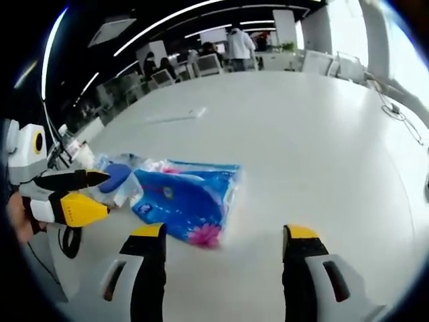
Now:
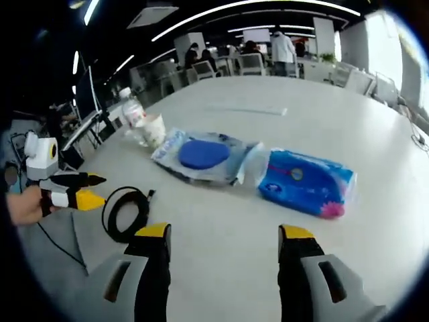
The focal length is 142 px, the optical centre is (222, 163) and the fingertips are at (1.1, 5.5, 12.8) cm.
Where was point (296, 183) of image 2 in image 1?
[167, 201]
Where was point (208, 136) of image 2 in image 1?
[121, 158]
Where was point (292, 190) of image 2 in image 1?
[164, 209]
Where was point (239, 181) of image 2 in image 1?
[118, 204]
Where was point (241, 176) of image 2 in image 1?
[120, 198]
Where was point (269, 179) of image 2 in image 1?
[146, 198]
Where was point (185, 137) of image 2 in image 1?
[107, 162]
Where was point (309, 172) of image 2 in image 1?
[178, 188]
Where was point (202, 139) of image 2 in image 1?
[116, 162]
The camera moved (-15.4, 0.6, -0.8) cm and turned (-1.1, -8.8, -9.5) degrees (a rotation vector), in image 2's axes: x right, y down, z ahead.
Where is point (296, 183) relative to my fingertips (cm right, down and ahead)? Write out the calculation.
In image 1: (167, 201)
Lens distortion: too large to triangulate
Depth ≈ 18.2 cm
Right of the camera ≈ 10.6 cm
Down from the camera ≈ 2.8 cm
From the fingertips = (right, down, depth) - fingertips = (10.6, 2.8, 18.2) - (1.1, 5.5, 12.8) = (9.5, -2.7, 5.4) cm
If I closed now, would that point be between the fingertips? no
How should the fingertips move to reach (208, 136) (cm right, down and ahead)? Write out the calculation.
In image 1: (121, 158)
Lens distortion: too large to triangulate
Depth ≈ 31.5 cm
Right of the camera ≈ -3.1 cm
Down from the camera ≈ -6.2 cm
From the fingertips = (right, down, depth) - fingertips = (-3.1, -6.2, 31.5) - (1.1, 5.5, 12.8) = (-4.2, -11.7, 18.7) cm
If I closed now, would that point be between the fingertips? no
